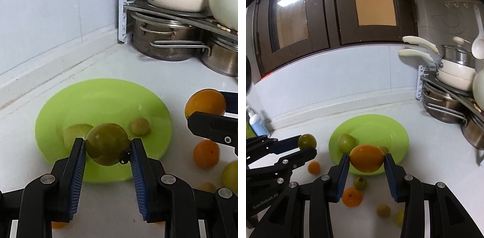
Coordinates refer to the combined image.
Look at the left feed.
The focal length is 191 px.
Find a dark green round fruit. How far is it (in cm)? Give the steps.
Pixel: (108, 143)
Opposite edges: (105, 123), (110, 166)
Apparent size = √((110 − 105)² + (166 − 123)²) = 43 px
True size ≈ 2.7 cm
Depth = focal length × true size ÷ apparent size = 191 × 2.7 ÷ 43 = 12.0 cm
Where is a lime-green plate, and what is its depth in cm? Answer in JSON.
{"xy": [109, 98], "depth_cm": 36.2}
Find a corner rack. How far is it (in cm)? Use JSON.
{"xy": [190, 14], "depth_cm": 39.4}
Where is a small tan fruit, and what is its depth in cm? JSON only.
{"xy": [140, 126], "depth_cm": 28.1}
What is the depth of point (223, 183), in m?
0.205
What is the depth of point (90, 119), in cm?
32.3
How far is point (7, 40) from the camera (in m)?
0.320
